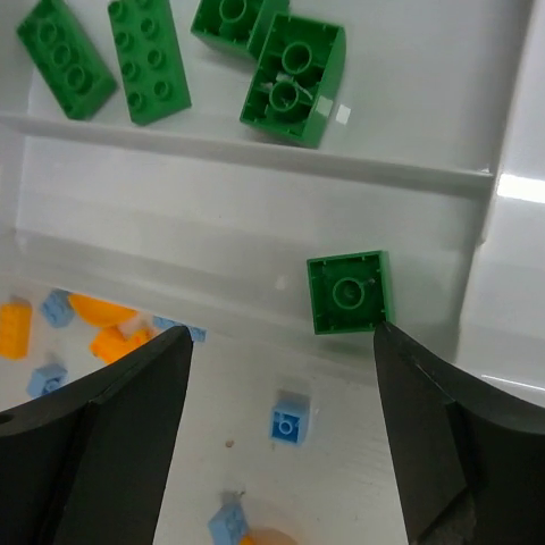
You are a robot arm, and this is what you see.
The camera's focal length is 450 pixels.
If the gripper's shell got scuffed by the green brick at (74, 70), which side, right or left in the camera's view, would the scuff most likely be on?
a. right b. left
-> b
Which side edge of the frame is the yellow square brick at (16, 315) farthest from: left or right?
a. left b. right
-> b
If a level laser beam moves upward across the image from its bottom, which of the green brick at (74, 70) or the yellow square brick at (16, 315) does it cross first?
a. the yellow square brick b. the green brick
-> a
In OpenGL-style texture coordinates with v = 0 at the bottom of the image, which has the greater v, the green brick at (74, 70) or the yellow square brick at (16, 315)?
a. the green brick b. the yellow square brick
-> a
